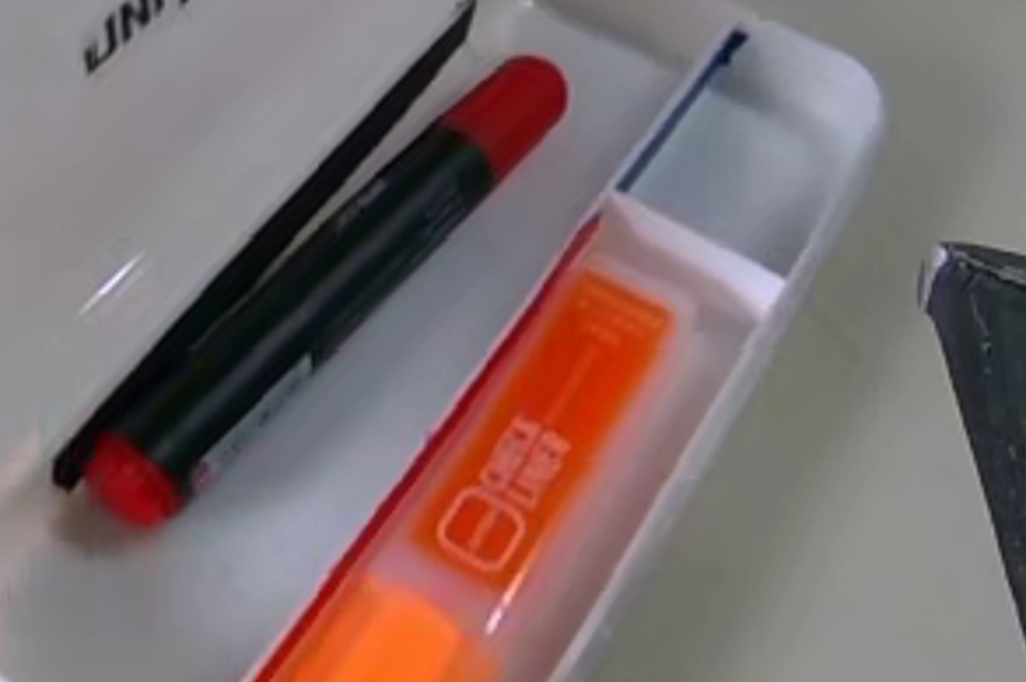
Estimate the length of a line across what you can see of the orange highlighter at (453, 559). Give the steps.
True size ≈ 3.5 cm
Endpoints: (385, 509), (565, 642)
Size in the image = √((565 − 385)² + (642 − 509)²) = 224 px
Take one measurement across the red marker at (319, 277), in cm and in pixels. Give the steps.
True size ≈ 1.7 cm
Endpoints: (295, 253), (362, 320)
Size in the image = √((362 − 295)² + (320 − 253)²) = 95 px
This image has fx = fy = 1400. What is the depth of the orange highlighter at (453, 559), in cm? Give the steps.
Depth = focal length × true size / size in the image = 1400 × 3.5 / 224 = 21.9 cm
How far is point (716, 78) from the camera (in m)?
0.30
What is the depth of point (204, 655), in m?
0.22
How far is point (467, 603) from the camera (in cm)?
21.2
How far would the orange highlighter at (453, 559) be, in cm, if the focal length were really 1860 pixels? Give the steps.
Depth = focal length × true size / size in the image = 1860 × 3.5 / 224 = 29.1 cm
